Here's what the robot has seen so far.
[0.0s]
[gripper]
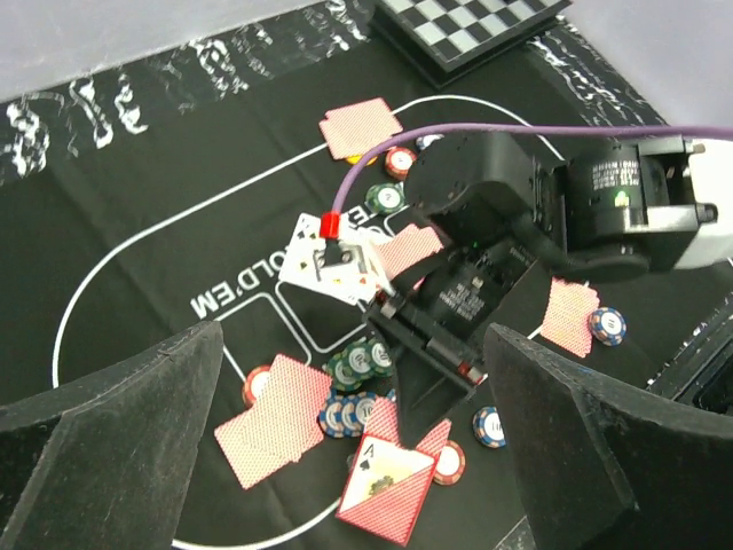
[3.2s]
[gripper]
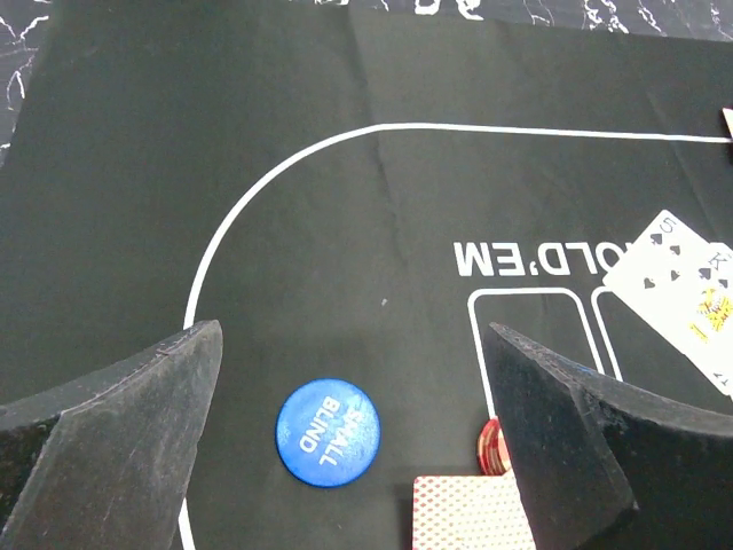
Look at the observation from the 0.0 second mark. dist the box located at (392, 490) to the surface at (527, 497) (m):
0.291
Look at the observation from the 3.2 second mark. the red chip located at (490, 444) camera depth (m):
0.214
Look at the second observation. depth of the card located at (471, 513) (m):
0.198
